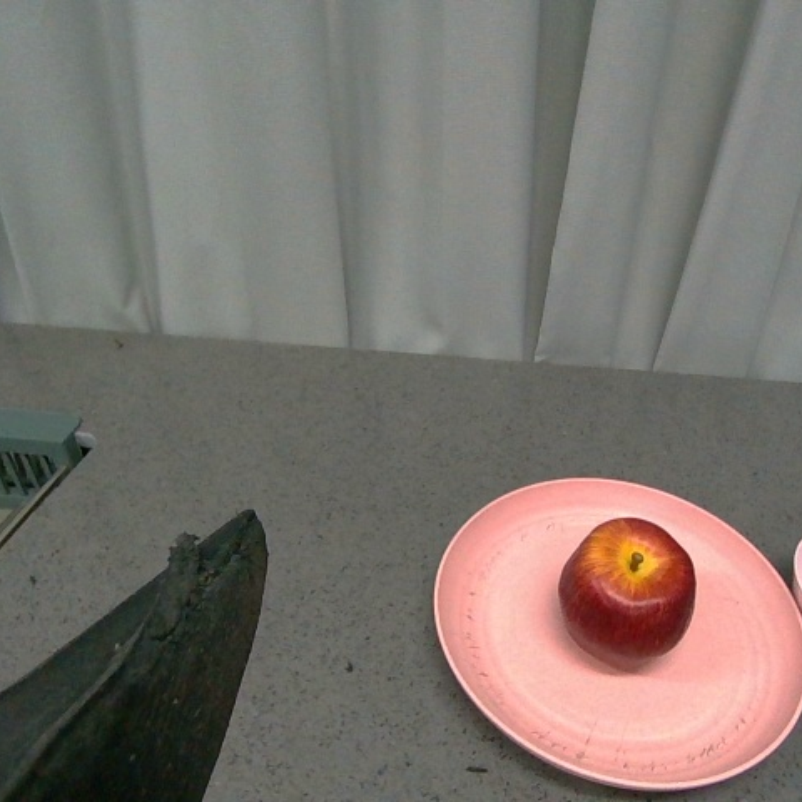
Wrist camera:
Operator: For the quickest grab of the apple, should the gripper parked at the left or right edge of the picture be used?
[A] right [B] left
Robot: [A] right
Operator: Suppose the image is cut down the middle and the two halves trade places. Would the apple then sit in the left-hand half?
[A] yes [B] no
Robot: [A] yes
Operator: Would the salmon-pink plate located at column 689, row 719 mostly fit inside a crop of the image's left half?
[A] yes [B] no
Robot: [B] no
